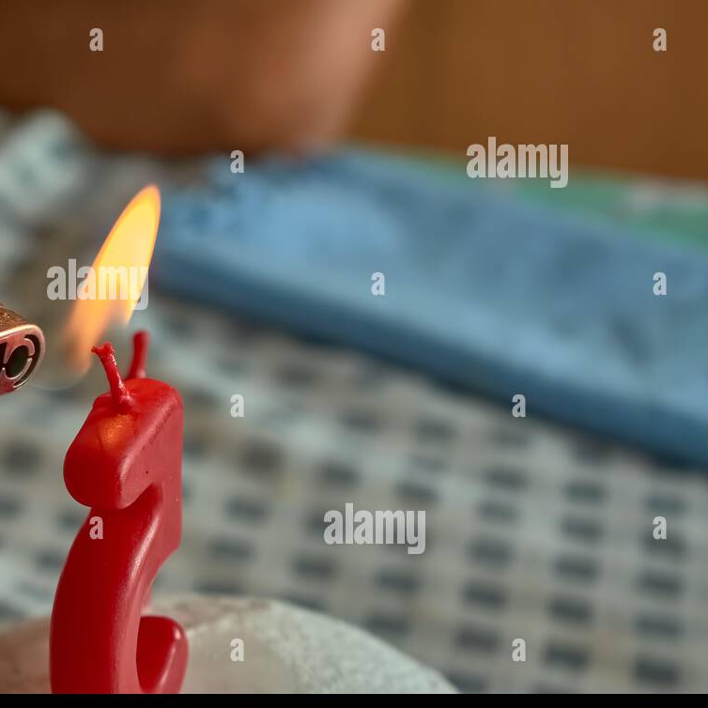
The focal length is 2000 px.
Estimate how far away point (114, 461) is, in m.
0.282
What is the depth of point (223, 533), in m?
0.442
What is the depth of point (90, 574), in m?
0.295
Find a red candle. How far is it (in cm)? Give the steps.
Location: (121, 540)
Edges: (109, 691), (138, 332)
Span in the image = sqrt((138 - 109)^2 + (691 - 332)^2) = 360 px
Real span: about 5.3 cm
Depth = focal length * real span / span in the image = 2000 * 5.3 / 360 = 29.4 cm
